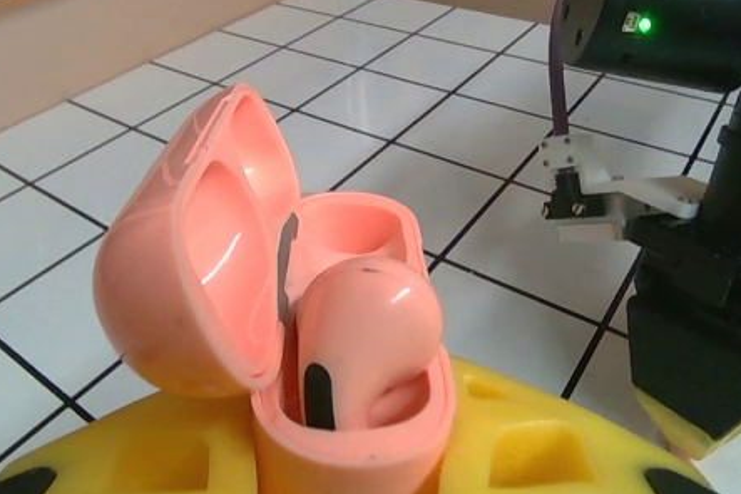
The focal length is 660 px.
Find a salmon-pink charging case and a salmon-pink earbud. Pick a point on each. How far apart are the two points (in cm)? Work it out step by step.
Salmon-pink charging case: pixel (193, 290), depth: about 5.6 cm
Salmon-pink earbud: pixel (368, 315), depth: about 6.6 cm
Gap in the image plane: about 1.6 cm
Depth gap = 6.6 - 5.6 = 1.0 cm
Distance = sqrt(gap in the image plane^2 + depth gap^2) = sqrt(1.6^2 + 1.0^2) = 1.9 cm
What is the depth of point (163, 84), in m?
0.641
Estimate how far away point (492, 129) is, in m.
0.537
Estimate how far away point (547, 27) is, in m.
0.709
